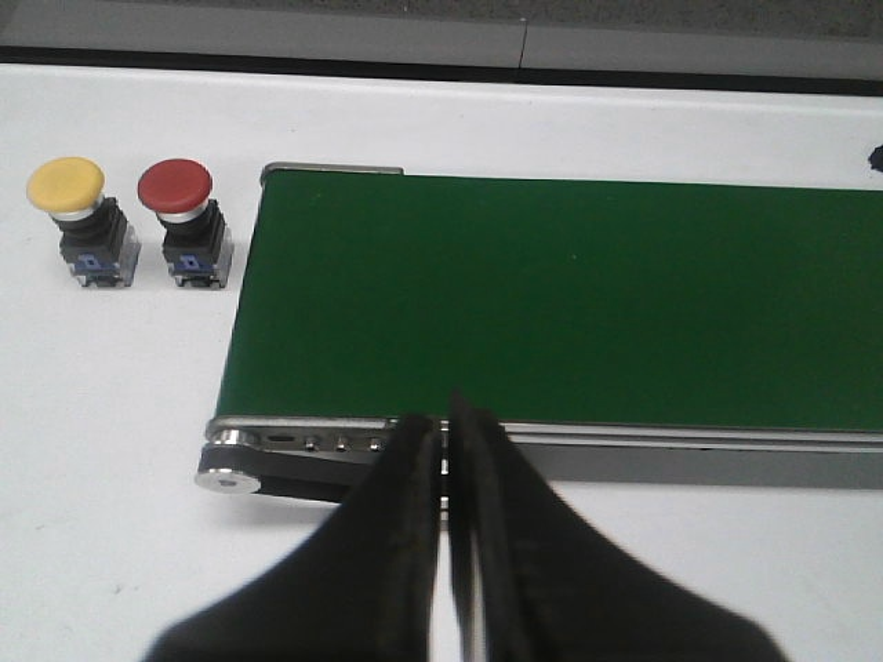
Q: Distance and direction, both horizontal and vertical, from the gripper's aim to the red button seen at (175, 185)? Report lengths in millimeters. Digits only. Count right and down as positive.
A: [-138, -3]
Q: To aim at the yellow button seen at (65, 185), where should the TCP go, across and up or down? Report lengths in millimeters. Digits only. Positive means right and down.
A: [-194, -3]
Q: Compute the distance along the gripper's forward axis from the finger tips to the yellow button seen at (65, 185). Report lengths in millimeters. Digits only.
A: 265
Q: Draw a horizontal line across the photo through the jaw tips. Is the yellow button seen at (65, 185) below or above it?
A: above
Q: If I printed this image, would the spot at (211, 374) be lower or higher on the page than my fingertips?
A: higher
